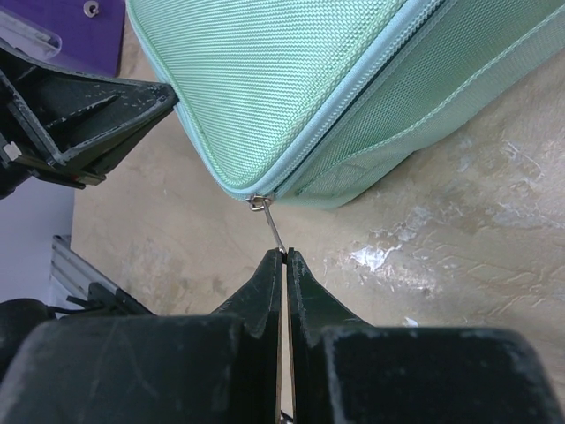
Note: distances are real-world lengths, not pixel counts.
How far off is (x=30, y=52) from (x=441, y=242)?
543mm

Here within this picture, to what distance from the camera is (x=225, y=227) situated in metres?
0.32

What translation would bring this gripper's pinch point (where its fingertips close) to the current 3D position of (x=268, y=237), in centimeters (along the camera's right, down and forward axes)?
(-1.5, -0.2, 13.4)

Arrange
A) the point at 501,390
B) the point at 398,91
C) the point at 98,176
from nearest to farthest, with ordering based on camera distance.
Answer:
1. the point at 501,390
2. the point at 398,91
3. the point at 98,176

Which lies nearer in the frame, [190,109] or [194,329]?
[194,329]

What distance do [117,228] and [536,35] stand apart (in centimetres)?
47.5

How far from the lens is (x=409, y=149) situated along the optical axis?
0.18 meters

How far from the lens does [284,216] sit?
0.895ft

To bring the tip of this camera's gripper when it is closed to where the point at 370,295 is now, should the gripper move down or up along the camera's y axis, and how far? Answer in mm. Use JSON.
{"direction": "down", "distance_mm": 33}

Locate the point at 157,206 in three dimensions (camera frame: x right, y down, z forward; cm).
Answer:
(-15.2, -1.3, 39.9)

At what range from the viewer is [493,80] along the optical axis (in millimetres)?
154

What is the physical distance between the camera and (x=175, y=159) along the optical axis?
376 millimetres

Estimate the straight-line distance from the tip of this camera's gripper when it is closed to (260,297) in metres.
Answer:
0.06

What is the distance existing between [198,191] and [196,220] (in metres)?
0.03

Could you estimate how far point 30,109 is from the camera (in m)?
0.20

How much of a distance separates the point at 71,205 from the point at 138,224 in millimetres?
291

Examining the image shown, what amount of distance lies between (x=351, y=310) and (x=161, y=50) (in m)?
0.21

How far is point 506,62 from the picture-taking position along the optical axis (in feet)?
0.48

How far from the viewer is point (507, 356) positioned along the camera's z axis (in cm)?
3.1

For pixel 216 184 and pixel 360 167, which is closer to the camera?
pixel 360 167

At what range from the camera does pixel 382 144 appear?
16.2cm

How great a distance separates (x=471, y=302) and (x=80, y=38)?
509 mm

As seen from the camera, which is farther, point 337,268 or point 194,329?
point 337,268

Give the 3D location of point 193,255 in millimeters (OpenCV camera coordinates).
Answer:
(-97, 39, 352)

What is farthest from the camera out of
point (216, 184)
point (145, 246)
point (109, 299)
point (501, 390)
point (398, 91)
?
point (109, 299)

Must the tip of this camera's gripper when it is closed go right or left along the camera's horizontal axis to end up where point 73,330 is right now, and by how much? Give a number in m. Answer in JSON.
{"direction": "left", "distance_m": 0.019}

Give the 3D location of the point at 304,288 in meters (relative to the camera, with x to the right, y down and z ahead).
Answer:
(0.004, 0.020, 0.099)
